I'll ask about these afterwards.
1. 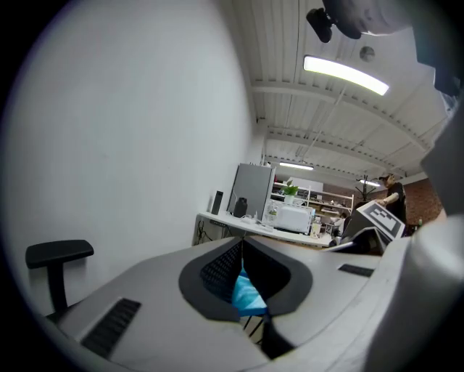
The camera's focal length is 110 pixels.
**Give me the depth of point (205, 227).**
Approximately 1.01 m.

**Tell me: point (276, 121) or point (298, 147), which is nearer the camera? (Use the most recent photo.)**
Point (276, 121).

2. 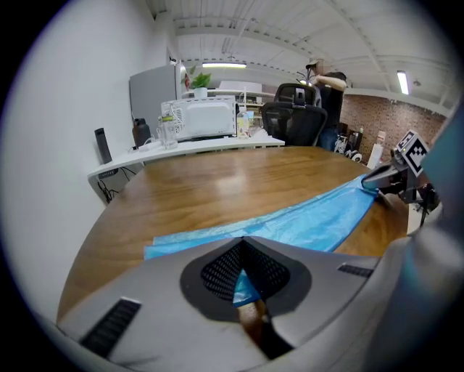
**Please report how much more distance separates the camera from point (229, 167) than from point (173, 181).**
Approximately 0.06 m.

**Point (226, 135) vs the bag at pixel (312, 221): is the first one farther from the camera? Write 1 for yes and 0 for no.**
1

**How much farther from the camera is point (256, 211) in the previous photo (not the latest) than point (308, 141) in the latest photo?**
0.64 m.

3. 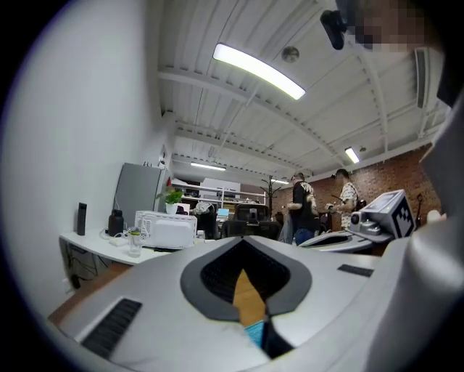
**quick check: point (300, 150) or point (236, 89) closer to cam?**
Point (236, 89).

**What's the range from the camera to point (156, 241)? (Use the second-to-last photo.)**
Approximately 0.12 m.

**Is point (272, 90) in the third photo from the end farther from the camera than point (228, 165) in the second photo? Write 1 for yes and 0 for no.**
1

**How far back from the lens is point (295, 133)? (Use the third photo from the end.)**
Approximately 2.53 m.

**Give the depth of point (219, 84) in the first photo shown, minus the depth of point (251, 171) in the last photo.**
-3.86 m.

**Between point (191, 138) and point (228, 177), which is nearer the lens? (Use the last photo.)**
Point (191, 138).

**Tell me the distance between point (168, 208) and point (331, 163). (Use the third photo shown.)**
Approximately 4.91 m.

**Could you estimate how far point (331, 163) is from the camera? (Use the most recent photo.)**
Approximately 3.42 m.

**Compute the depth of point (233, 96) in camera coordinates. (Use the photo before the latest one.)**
Approximately 0.58 m.

